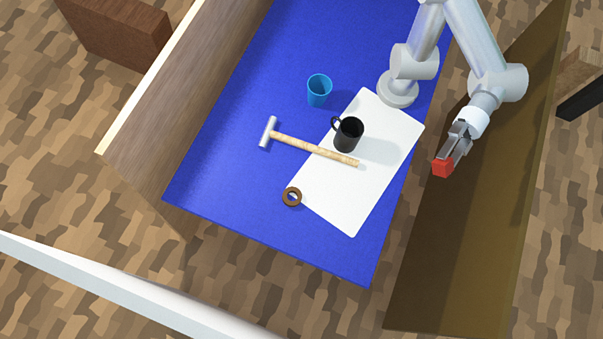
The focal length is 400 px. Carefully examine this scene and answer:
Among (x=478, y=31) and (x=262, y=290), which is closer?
(x=478, y=31)

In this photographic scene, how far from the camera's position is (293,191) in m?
1.181

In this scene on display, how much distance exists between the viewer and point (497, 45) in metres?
1.035

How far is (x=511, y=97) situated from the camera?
1081 mm

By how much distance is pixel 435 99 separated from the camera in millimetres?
2400

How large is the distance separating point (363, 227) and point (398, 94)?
453 millimetres

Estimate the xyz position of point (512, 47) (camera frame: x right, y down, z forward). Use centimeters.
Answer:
(92.4, -53.5, 174.1)

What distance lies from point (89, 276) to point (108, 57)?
204.4 cm

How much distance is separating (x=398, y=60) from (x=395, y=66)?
0.027 meters

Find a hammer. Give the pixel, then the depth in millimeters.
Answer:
(301,144), 1225 millimeters

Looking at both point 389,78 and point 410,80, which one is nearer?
point 410,80

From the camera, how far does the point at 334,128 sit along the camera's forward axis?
1249 mm

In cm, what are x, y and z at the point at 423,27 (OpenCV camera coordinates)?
(32.5, -37.9, 105.8)

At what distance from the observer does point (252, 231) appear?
1.143 meters

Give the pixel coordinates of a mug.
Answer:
[350, 130]

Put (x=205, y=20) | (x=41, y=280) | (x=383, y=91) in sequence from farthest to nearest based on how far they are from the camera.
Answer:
1. (x=41, y=280)
2. (x=383, y=91)
3. (x=205, y=20)

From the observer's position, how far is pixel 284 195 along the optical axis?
116.9cm

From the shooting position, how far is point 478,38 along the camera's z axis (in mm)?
1007

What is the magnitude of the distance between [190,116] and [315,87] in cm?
41.6

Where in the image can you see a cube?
(443, 167)
